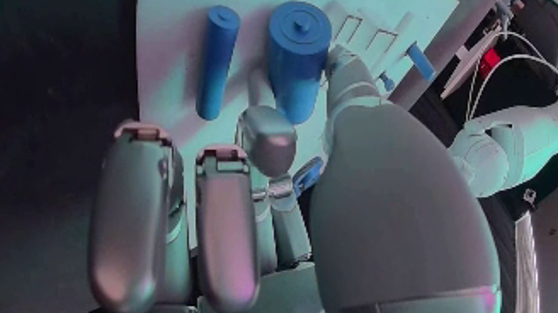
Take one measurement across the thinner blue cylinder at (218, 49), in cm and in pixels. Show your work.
Physical size ≈ 5.0 cm
Edges: (208, 120), (225, 7)
Apparent size = √((225 - 208)² + (120 - 7)²) = 114 px
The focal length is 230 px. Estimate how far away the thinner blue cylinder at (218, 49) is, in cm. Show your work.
Depth = focal length × physical size / apparent size = 230 × 5.0 / 114 = 10.1 cm
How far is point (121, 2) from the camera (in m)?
0.064
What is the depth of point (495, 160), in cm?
29.0
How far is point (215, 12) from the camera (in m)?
0.087
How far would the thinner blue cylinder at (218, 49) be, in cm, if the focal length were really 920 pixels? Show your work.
Depth = focal length × physical size / apparent size = 920 × 5.0 / 114 = 40.4 cm
